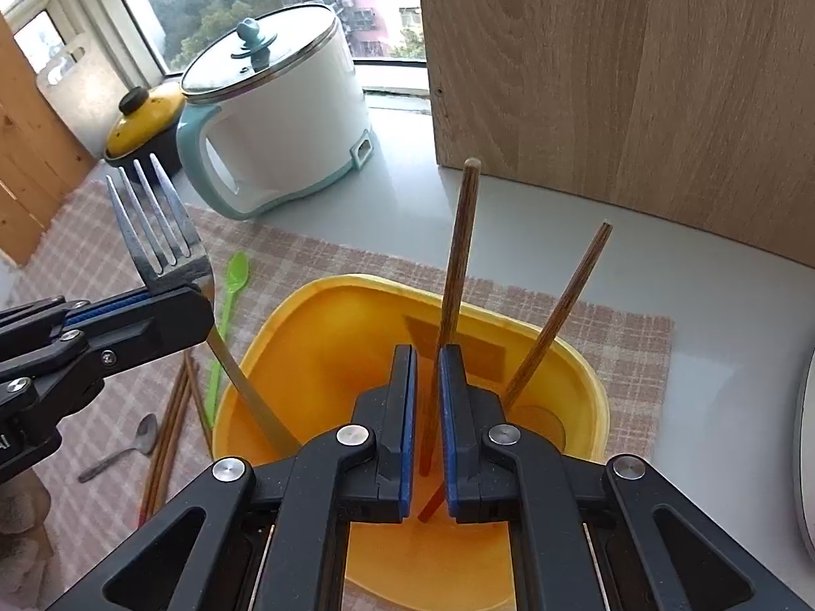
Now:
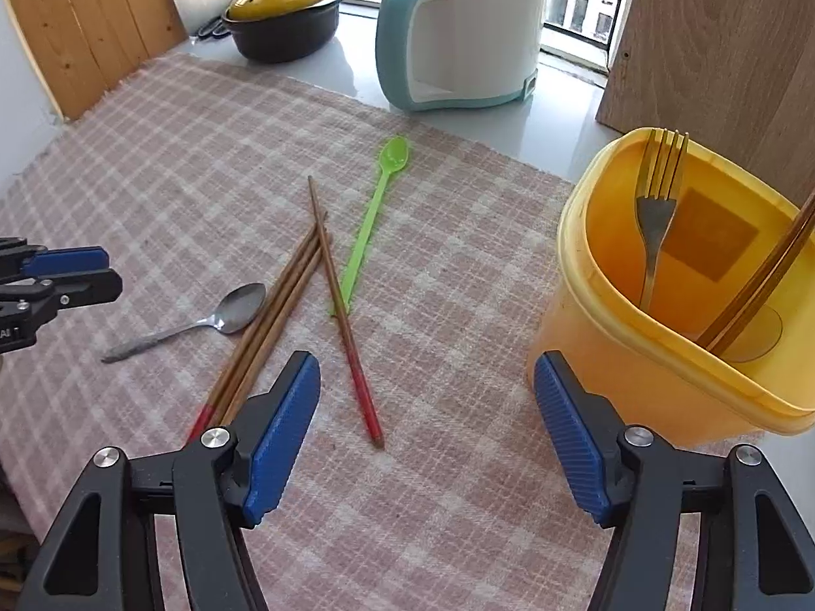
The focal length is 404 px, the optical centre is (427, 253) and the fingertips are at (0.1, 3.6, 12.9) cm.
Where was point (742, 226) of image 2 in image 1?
[487, 343]
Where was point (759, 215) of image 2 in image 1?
[497, 334]
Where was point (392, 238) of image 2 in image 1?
[238, 357]
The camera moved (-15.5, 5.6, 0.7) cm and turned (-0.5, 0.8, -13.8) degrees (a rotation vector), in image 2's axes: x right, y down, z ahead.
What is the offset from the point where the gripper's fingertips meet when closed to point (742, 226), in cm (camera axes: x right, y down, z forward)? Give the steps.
Match in image 1: (487, 343)
Lens distortion: too large to triangulate
Estimated depth ≈ 16.6 cm
Right of the camera ≈ 16.7 cm
Down from the camera ≈ -1.4 cm
Offset = (right, down, depth) - fingertips = (16.7, -1.4, 16.6) - (0.1, 3.6, 12.9) = (16.6, -5.0, 3.7) cm
Would closing now pinch that exact spot? no
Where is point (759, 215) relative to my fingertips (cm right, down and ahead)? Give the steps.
Match in image 1: (497, 334)
Lens distortion: too large to triangulate
Estimated depth ≈ 15.5 cm
Right of the camera ≈ 17.1 cm
Down from the camera ≈ -1.9 cm
Offset = (right, down, depth) - fingertips = (17.1, -1.9, 15.5) - (0.1, 3.6, 12.9) = (17.0, -5.5, 2.6) cm
Would closing now pinch that exact spot? no
